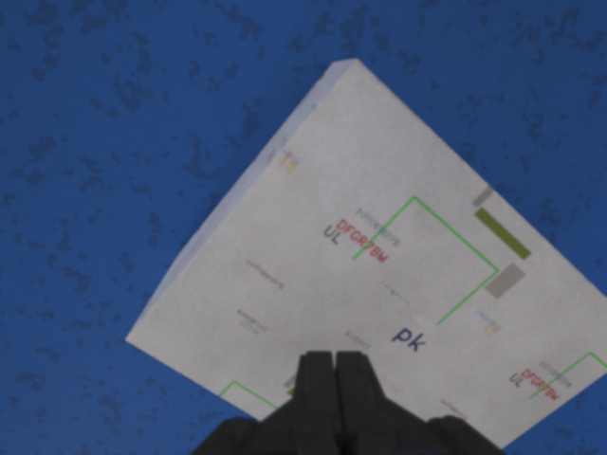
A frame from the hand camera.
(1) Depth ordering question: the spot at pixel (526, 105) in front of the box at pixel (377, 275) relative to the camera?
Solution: No.
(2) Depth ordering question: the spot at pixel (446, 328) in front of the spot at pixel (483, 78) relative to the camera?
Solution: Yes.
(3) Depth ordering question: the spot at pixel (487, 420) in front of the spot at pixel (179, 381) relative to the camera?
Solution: Yes.
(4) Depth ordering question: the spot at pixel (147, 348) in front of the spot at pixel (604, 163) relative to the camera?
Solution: Yes.
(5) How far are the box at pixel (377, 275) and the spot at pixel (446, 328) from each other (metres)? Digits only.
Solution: 0.029
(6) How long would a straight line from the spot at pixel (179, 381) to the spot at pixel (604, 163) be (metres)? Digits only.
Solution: 0.223
